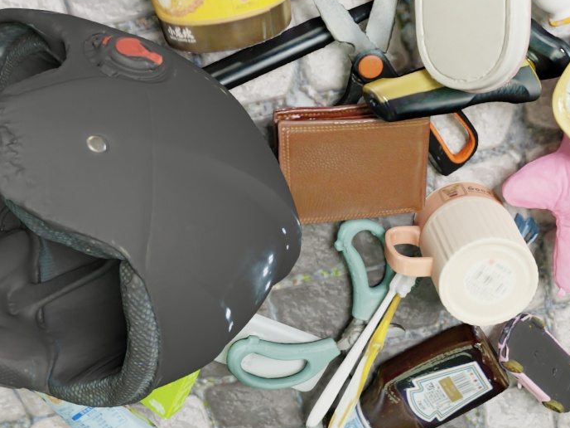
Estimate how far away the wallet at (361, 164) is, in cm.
60.3
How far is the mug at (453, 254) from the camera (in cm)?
62.5
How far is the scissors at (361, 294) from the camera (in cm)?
66.6
